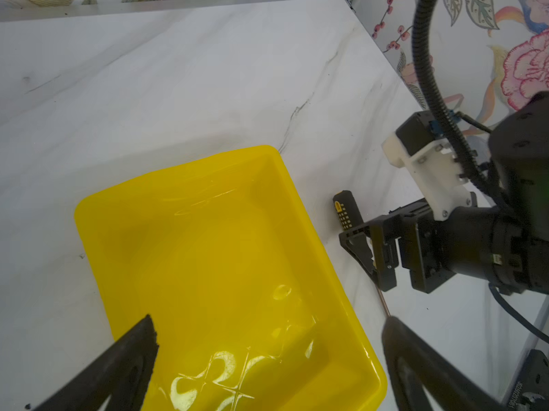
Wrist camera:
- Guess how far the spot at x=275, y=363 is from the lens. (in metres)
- 0.24 m.
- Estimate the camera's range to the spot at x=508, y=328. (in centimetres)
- Depth: 38 cm.
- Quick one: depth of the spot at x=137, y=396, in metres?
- Roughly 0.08 m from the viewpoint.
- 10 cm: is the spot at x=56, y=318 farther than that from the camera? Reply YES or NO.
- YES.
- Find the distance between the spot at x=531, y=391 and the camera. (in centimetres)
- Estimated at 35 cm.
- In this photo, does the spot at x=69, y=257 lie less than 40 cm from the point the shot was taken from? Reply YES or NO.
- YES.
